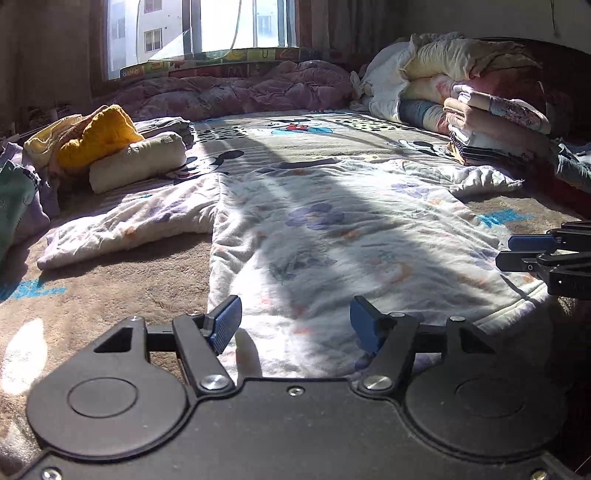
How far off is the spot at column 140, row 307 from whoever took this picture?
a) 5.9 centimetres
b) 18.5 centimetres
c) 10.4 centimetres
b
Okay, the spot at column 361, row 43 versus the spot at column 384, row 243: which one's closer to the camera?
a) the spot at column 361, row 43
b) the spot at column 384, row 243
b
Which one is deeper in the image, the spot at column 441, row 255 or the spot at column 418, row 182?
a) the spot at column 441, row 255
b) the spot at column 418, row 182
b
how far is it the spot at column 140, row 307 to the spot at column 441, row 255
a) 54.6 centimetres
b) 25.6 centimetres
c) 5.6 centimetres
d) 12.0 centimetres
b
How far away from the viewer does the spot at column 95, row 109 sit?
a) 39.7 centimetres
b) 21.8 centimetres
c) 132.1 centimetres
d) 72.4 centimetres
c
